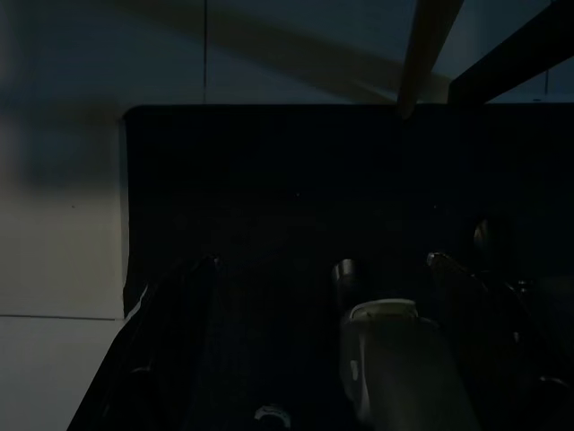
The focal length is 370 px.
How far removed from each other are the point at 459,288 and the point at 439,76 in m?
0.620

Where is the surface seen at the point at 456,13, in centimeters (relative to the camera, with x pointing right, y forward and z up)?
(16.8, 36.6, 20.0)

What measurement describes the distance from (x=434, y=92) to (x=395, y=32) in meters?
0.122

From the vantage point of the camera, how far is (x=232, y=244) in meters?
0.649

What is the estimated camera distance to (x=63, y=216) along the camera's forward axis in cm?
66.2

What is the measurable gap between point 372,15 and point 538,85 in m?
0.307

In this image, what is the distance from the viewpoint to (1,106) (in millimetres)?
655

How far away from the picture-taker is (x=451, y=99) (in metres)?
0.614

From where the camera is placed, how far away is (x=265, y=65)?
25.01 inches

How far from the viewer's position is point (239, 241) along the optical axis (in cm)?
64.9

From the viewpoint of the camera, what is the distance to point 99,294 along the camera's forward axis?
66.8 centimetres

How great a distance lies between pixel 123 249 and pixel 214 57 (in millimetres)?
380

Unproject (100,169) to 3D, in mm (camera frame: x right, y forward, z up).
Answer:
(-341, 655, 78)

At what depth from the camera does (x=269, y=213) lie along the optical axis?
64.3 cm

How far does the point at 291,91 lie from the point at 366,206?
238 millimetres

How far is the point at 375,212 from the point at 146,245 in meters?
0.412

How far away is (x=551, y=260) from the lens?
62.7 centimetres

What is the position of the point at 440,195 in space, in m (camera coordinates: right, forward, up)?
(0.259, 0.629, 0.030)
